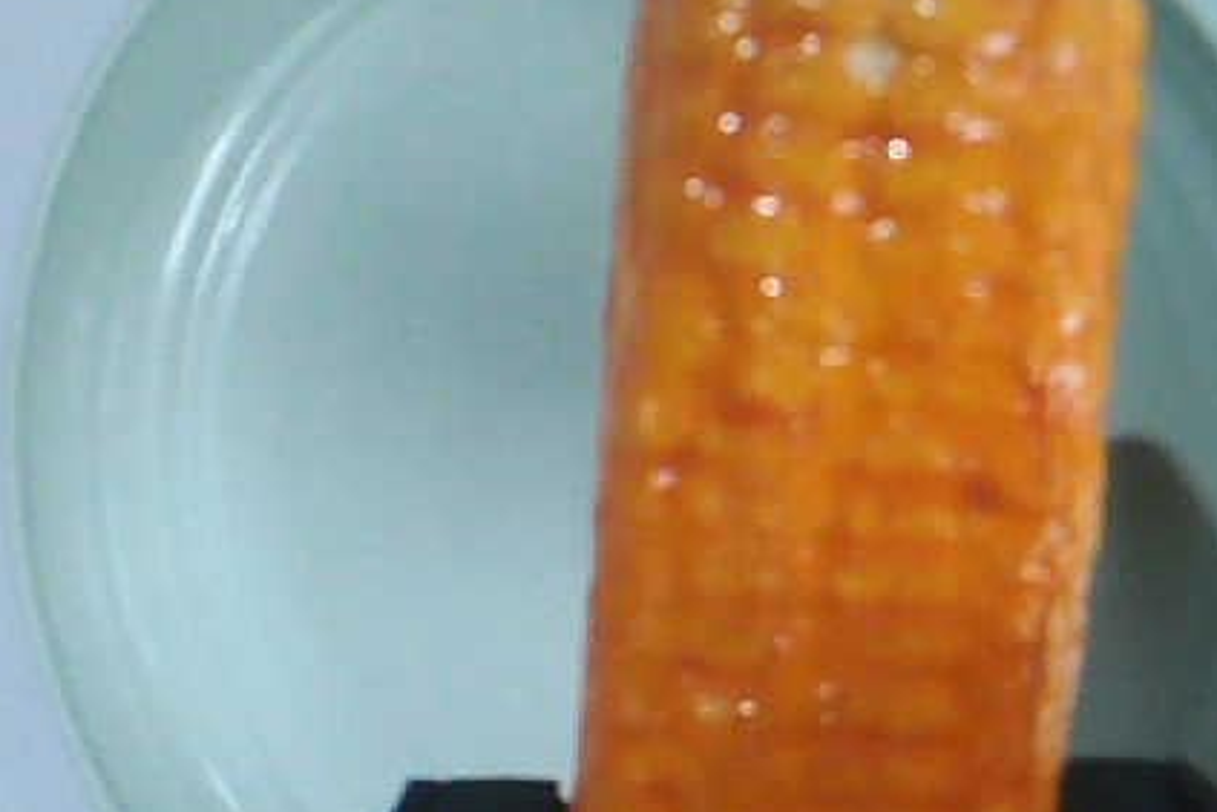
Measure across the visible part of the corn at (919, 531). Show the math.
Actual size ~ 3.3 cm
Edges: (599, 501), (1094, 548)
Size in the image = sqrt((1094 - 599)**2 + (548 - 501)**2) = 497 px
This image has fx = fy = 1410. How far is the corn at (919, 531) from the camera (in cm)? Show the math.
Distance = focal length * actual size / size in the image = 1410 * 3.3 / 497 = 9.4 cm
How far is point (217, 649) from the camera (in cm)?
23.2
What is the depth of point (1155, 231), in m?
0.19
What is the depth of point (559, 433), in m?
0.22
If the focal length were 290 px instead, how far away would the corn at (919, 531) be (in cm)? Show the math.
Distance = focal length * actual size / size in the image = 290 * 3.3 / 497 = 1.9 cm
